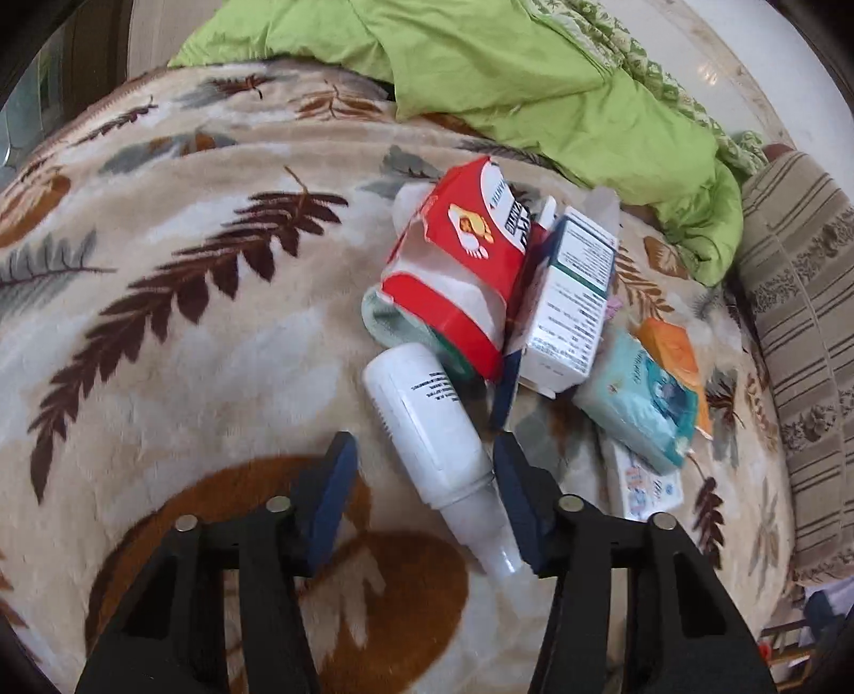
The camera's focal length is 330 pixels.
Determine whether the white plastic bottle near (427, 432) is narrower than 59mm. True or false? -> true
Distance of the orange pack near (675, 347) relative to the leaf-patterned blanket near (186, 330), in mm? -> 312mm
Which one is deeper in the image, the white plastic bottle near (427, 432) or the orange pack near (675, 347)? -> the orange pack
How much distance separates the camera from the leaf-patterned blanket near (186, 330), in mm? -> 116mm
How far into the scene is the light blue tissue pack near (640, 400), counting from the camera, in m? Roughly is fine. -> 0.13m
